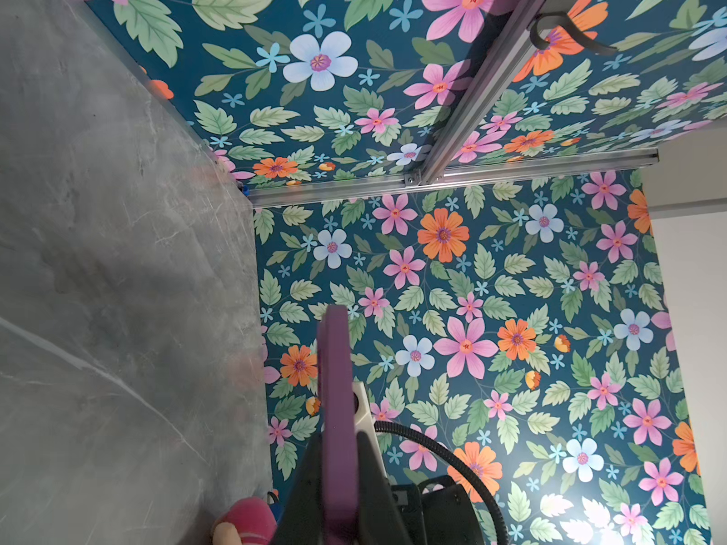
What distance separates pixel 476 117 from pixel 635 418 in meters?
0.727

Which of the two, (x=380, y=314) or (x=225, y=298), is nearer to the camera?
(x=225, y=298)

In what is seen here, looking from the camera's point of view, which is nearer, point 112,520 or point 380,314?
point 112,520

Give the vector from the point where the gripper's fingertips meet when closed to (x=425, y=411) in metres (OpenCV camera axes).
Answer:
(0.145, 0.241, 0.600)

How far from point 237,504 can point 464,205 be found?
673 millimetres

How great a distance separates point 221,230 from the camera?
45.8 centimetres

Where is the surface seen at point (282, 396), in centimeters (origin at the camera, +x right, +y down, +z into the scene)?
(-18.6, 26.4, 67.8)

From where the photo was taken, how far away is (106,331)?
211 mm

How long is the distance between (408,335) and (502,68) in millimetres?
497

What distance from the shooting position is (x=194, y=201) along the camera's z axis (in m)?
0.375

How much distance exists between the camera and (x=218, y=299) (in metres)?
0.423

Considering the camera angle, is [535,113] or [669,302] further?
[669,302]

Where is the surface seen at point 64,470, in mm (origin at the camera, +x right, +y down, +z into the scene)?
(-180, 111, 168)

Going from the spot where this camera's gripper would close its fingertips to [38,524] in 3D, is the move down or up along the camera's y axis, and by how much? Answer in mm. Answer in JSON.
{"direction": "down", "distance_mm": 76}

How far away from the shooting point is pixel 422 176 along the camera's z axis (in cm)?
66.8

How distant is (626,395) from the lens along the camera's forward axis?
2.363ft

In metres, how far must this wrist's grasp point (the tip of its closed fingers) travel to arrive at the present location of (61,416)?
0.192

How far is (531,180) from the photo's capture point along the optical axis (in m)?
0.744

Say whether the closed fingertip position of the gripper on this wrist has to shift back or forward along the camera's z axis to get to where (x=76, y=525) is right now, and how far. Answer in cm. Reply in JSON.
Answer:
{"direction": "forward", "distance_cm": 7.8}

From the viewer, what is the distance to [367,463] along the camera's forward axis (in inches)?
3.02

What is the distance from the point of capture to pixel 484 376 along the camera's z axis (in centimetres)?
70.5

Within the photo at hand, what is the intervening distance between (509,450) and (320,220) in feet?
2.113

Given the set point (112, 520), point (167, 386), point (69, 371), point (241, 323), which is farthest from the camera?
point (241, 323)

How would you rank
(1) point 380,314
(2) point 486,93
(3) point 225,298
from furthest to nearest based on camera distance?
1. (1) point 380,314
2. (3) point 225,298
3. (2) point 486,93

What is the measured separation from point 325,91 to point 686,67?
1.636ft

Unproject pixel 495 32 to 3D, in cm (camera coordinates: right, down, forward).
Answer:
(14.4, -24.8, 34.9)

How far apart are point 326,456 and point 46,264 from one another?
0.701 feet
